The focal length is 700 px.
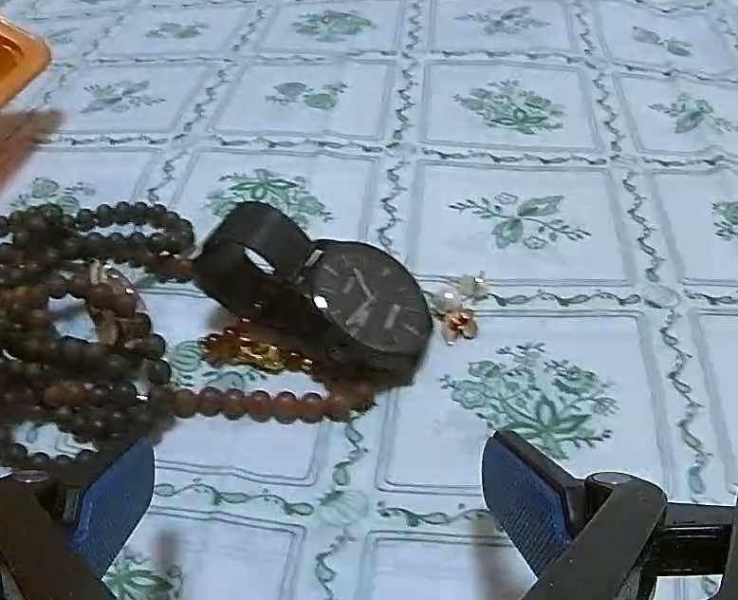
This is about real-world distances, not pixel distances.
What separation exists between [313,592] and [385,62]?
277mm

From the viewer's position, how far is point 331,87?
0.342m

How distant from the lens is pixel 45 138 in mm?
322

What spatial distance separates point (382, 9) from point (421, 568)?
0.340 metres

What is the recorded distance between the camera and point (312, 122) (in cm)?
31.8

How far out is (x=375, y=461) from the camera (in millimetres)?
193

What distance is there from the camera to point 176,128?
32.0cm

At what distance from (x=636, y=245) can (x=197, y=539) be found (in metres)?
0.184

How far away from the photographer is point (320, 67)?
0.357 meters

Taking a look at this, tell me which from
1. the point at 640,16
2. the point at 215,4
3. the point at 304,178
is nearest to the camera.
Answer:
the point at 304,178

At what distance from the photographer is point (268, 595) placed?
16.5 cm

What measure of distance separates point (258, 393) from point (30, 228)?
0.109 meters

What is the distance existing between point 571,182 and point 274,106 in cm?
14.5

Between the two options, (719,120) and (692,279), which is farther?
(719,120)

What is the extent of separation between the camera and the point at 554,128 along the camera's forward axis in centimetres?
31.0

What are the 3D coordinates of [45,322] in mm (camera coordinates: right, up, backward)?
(-107, -8, -217)

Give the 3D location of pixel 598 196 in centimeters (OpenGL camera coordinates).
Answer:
(9.3, 4.1, -27.4)

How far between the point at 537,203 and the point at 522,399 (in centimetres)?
9.7

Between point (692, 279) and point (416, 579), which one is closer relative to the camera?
point (416, 579)

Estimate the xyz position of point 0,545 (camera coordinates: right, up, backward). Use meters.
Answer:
(-0.043, -0.029, -0.071)

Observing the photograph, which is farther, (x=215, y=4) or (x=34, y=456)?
(x=215, y=4)

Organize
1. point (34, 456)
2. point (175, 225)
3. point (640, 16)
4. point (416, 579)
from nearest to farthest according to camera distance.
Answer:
point (416, 579) → point (34, 456) → point (175, 225) → point (640, 16)

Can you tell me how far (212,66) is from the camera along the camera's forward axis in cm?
36.5
